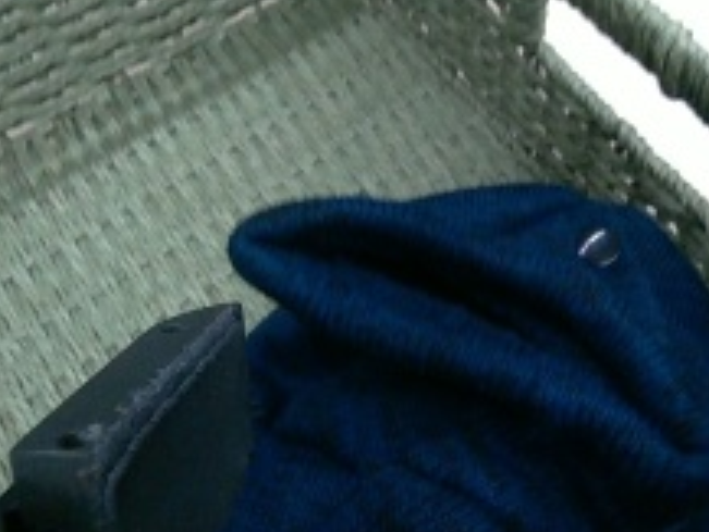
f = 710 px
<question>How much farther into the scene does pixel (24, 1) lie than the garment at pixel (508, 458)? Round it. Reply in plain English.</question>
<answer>Pixel (24, 1) sits 0.14 meters further back.</answer>
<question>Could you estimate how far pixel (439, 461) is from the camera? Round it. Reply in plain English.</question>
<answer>Somewhere near 0.16 meters.</answer>
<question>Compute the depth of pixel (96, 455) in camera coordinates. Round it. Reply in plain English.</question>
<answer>Estimated at 0.07 meters.</answer>
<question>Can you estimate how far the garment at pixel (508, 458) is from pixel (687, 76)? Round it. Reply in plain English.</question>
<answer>Close to 0.10 meters.</answer>
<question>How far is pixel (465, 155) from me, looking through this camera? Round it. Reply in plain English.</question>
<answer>Depth: 0.29 meters.</answer>
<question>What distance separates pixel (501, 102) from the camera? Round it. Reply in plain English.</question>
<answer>0.28 meters from the camera.</answer>
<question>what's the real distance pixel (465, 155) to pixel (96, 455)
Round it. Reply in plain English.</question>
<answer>Looks like 0.24 meters.</answer>
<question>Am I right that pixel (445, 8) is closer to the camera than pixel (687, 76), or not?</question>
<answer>Nope</answer>
